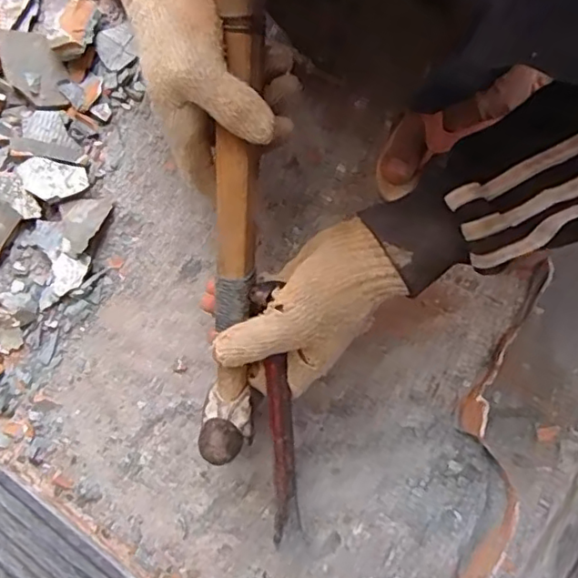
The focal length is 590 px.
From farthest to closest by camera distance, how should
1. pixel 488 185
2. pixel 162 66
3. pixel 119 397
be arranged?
pixel 119 397 > pixel 488 185 > pixel 162 66

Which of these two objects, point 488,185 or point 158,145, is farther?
point 158,145

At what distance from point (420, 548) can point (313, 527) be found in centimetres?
8.3

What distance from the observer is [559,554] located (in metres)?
0.470

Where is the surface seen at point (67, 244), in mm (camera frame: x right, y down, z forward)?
(-180, -37, 459)

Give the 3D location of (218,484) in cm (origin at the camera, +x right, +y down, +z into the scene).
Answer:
(-5.8, 14.9, 48.4)

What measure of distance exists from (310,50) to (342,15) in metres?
0.046

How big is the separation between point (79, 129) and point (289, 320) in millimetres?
262

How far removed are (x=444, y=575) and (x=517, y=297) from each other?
225 millimetres

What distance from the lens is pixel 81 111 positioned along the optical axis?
0.471 metres

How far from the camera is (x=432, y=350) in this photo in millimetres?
516

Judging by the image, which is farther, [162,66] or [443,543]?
[443,543]

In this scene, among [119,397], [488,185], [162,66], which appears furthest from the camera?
[119,397]

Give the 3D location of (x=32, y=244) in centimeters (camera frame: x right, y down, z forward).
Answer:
(-21.5, -3.8, 47.1)

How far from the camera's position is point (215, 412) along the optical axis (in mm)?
409

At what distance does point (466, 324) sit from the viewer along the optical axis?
52.2 centimetres

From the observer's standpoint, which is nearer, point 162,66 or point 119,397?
point 162,66

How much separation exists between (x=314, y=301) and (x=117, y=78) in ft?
0.918

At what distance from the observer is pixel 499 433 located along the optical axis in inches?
19.77

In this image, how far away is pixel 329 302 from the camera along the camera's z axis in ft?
1.188

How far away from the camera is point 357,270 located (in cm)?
36.2

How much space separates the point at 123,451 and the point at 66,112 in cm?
28.2

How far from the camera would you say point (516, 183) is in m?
0.353
